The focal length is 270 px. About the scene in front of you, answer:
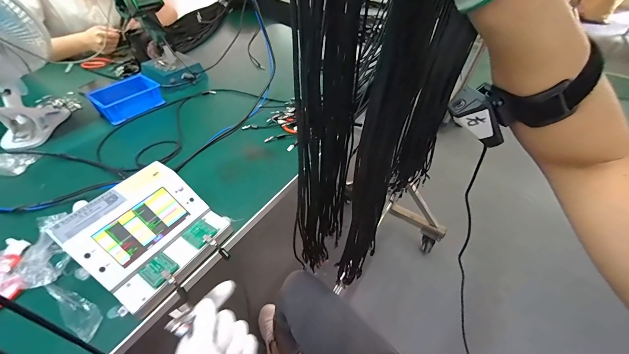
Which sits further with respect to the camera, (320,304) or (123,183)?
(320,304)

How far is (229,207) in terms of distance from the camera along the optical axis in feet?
1.738

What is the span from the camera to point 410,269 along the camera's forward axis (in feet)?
4.217

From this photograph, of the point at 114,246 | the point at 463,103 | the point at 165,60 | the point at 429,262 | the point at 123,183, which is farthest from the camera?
the point at 429,262

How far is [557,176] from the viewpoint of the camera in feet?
0.877

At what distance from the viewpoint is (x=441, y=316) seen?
1.214 m

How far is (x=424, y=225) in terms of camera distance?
1229mm

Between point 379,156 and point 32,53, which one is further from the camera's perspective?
point 379,156

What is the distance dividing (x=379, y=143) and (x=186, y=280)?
2.353ft

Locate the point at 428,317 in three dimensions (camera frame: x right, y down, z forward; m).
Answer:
(0.514, 0.636, 1.231)

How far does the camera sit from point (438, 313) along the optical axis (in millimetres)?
1220

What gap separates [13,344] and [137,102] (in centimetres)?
52.5

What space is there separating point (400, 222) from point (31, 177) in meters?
1.235

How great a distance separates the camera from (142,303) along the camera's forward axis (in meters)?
0.358

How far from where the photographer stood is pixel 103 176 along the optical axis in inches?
21.24

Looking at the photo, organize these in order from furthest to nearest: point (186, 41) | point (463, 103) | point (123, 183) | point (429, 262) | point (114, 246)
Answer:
point (429, 262)
point (186, 41)
point (123, 183)
point (114, 246)
point (463, 103)

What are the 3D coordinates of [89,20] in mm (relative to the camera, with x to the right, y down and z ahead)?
(-789, -548, 956)

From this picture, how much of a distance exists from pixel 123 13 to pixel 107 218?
2.322 ft

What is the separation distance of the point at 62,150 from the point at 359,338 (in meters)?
0.749

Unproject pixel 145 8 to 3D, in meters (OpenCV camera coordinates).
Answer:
(-0.437, -0.436, 0.705)

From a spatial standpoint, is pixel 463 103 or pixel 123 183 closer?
pixel 463 103

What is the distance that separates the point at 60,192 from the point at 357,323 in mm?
640

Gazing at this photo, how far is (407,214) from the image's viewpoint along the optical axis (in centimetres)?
125.6
